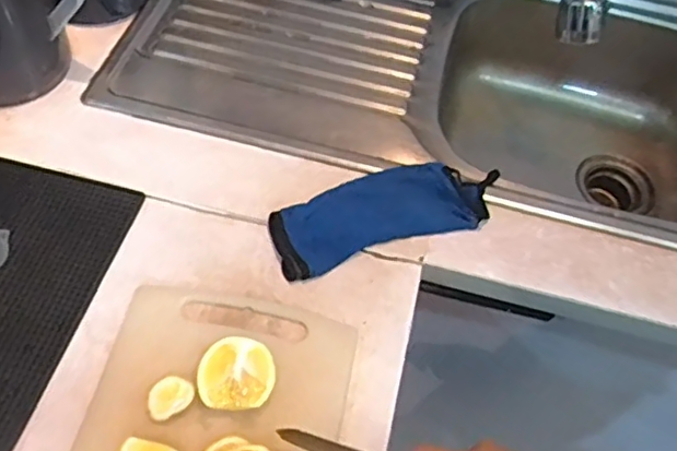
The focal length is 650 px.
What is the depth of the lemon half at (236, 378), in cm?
55.0
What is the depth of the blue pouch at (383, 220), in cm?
66.6
